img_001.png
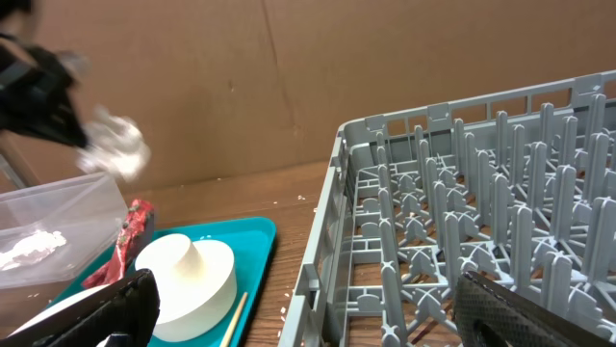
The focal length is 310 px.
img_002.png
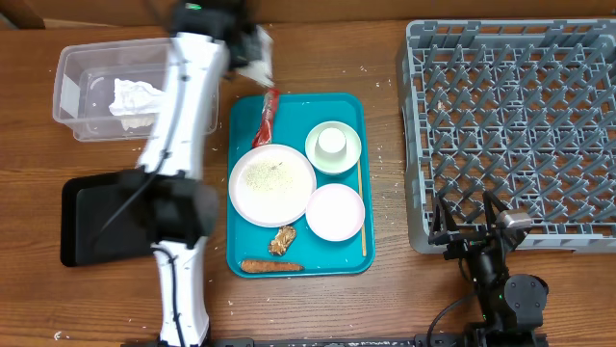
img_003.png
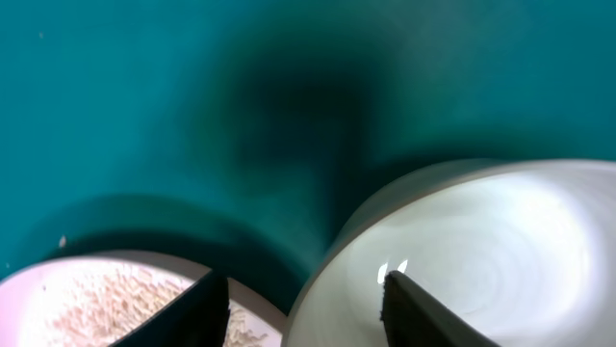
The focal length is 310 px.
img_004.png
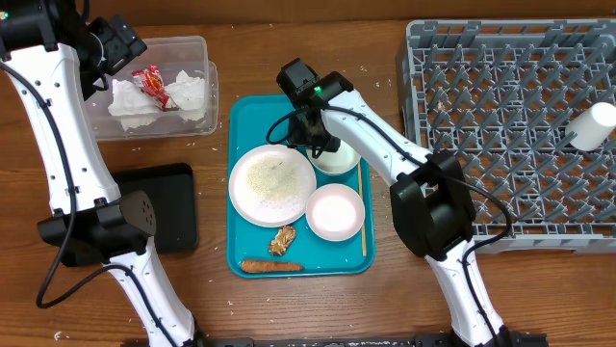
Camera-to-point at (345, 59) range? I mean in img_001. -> 0.553 m
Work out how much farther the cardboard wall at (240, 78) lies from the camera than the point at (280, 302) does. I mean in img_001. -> 0.262 m
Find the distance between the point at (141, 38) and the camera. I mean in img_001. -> 0.595 m
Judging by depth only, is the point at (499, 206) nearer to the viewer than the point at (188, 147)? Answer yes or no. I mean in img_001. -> yes
